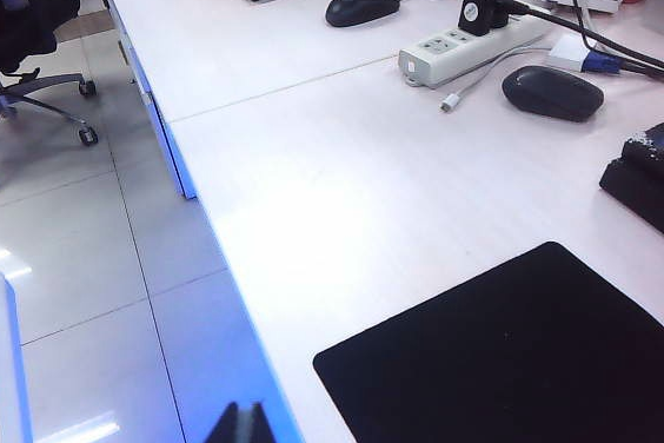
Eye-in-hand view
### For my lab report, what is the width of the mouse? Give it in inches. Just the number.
2.0

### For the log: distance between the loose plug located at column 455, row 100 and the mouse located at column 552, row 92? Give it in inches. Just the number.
3.7

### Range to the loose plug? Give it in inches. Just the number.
23.0

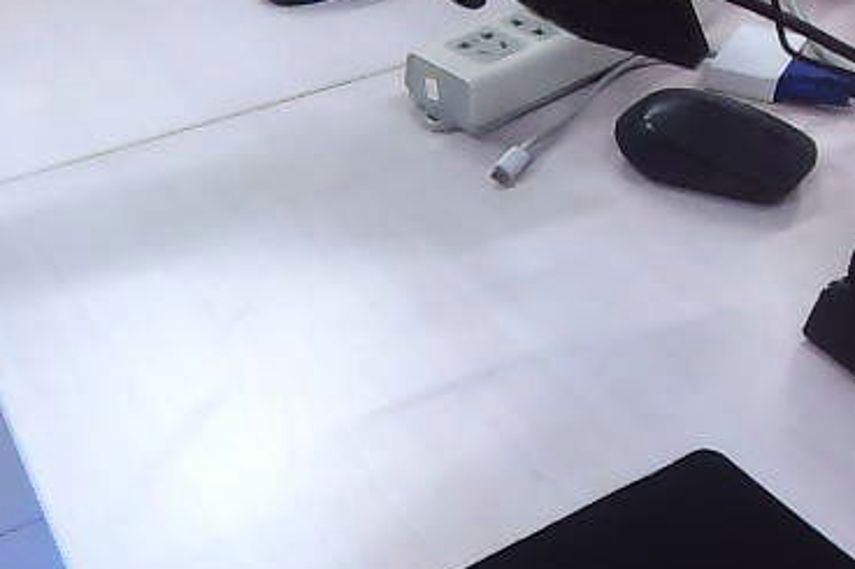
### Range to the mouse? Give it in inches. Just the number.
20.6

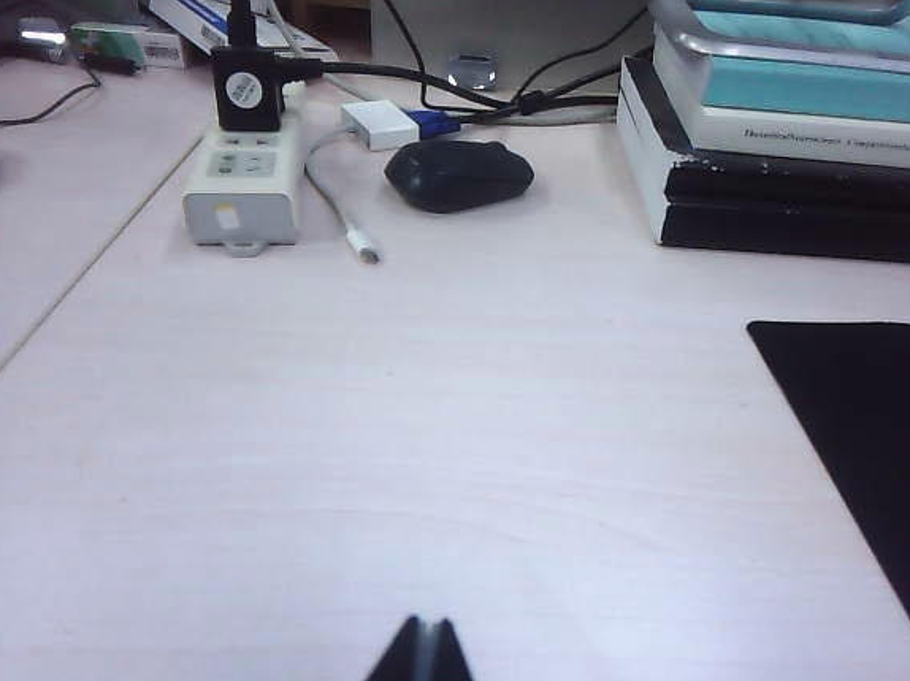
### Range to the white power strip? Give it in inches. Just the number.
15.1

